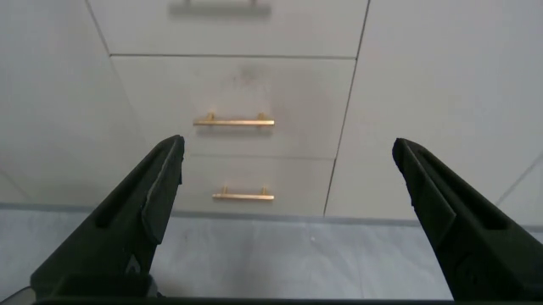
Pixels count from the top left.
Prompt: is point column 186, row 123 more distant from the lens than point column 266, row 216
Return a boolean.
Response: False

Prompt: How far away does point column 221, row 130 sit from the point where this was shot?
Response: Approx. 60.5 cm.

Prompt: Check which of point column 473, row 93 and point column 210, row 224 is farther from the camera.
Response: Point column 210, row 224.

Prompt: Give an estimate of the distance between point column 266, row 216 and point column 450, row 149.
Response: Approx. 53.0 cm.

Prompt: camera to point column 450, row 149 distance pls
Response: Approx. 65.6 cm.

